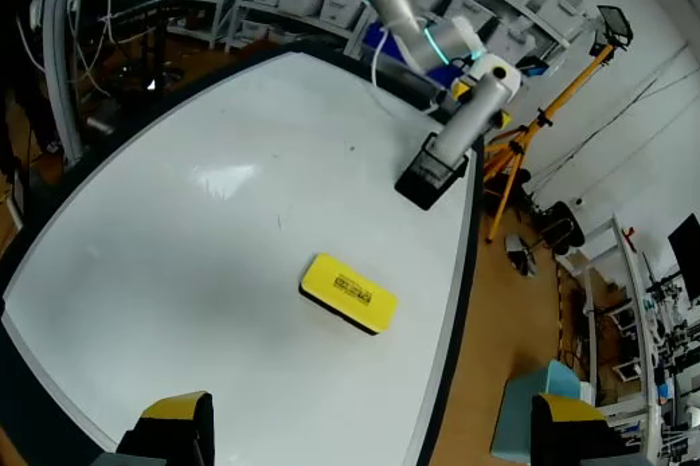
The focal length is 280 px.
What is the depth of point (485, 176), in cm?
184.4
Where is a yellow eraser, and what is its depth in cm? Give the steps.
Position in the image: (331, 282)
Opposite edges: (308, 270), (392, 319)
Apparent size = sqrt((392 - 308)^2 + (319 - 270)^2) = 97 px
Physical size: about 10.9 cm
Distance from the camera = focal length * physical size / apparent size = 280 * 10.9 / 97 = 31.5 cm
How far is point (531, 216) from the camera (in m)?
2.395
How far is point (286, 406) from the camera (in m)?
0.257
